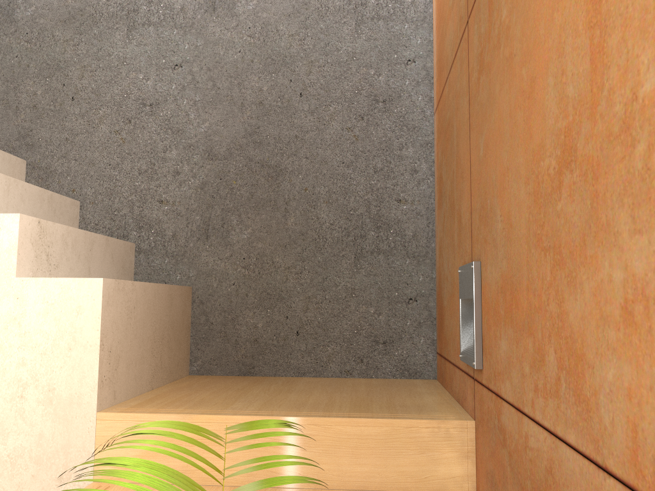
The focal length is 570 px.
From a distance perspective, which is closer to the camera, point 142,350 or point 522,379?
point 522,379

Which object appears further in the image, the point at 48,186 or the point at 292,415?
the point at 48,186

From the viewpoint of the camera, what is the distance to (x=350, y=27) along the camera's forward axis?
2.42m

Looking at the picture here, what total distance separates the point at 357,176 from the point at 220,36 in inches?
33.9

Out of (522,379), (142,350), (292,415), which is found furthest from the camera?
(142,350)

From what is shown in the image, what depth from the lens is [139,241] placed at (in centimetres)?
239

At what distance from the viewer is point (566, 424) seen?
790 mm

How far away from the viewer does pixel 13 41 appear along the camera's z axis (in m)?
2.52

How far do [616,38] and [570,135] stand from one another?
16 cm

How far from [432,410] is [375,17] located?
165 centimetres

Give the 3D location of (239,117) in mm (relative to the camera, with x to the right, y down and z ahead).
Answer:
(-374, -545, 2411)

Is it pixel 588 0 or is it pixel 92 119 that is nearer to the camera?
pixel 588 0

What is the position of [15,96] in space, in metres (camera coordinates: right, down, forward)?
(-1.37, -0.65, 2.49)

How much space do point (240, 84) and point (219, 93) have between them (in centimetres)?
10

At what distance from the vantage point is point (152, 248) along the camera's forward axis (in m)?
2.38

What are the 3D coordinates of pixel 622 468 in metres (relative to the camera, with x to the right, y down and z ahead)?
(0.32, 0.24, 0.62)

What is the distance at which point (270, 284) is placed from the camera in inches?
91.7

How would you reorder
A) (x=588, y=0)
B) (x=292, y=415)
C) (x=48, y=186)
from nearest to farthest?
(x=588, y=0)
(x=292, y=415)
(x=48, y=186)

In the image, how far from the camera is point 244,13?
2.46m

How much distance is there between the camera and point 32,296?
1566 mm

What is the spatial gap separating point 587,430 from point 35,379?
1399 millimetres

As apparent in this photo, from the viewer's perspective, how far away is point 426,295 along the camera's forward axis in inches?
89.8

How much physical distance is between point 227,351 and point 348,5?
155cm
